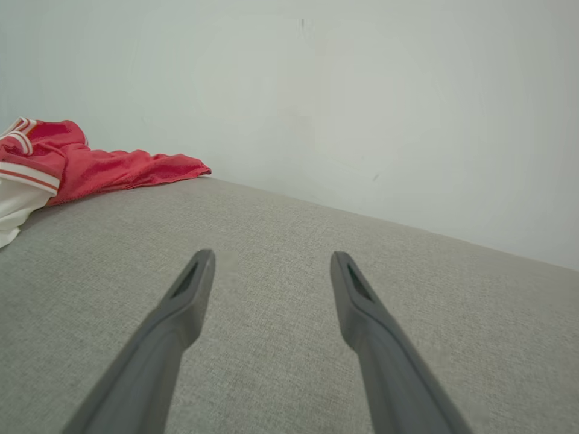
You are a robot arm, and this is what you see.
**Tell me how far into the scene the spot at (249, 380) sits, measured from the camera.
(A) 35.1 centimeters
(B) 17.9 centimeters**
B

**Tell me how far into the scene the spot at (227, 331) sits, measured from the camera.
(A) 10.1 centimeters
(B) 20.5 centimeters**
B

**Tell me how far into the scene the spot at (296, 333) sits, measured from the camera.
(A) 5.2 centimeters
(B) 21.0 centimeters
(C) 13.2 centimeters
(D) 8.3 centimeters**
B

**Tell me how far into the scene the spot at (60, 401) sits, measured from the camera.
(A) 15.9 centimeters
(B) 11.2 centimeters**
A

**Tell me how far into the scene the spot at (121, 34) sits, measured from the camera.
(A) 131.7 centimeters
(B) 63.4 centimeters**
B

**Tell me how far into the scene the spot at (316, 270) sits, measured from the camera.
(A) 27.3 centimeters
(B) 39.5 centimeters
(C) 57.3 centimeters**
A

